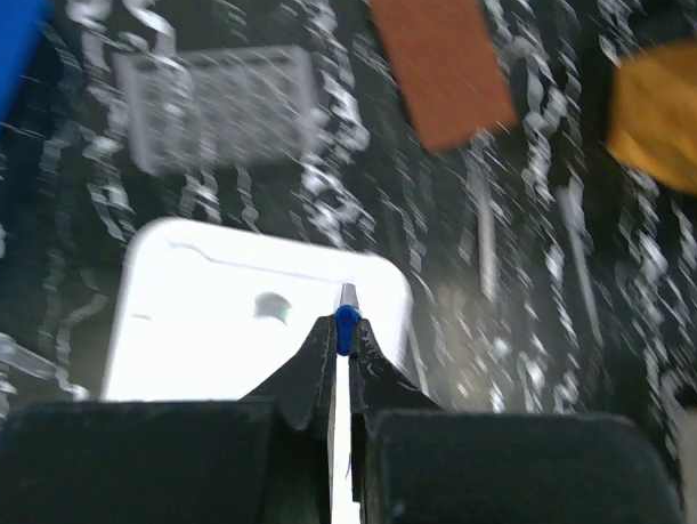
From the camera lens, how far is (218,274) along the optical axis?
346mm

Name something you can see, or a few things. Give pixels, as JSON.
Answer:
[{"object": "blue-capped tube", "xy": [347, 299]}]

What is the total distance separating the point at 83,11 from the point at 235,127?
136mm

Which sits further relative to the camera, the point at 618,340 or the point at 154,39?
the point at 618,340

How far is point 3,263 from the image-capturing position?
1.028ft

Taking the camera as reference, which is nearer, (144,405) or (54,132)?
(144,405)

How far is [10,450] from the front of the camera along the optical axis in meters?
0.03

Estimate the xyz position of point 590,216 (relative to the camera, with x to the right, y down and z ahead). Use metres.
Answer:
(0.246, -0.046, 0.451)

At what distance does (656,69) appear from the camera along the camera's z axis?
430 millimetres

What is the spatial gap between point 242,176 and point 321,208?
0.07 meters

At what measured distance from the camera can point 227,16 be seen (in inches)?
14.24

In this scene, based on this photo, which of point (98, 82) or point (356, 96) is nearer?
point (98, 82)

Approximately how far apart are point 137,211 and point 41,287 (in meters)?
0.09

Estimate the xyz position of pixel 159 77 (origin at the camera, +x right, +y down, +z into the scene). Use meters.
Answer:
(-0.147, -0.143, 0.345)

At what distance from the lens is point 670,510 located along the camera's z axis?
0.097 ft

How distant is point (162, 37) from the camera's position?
0.35 metres

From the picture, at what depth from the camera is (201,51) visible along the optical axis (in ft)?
1.16

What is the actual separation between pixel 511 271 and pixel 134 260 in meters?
0.33
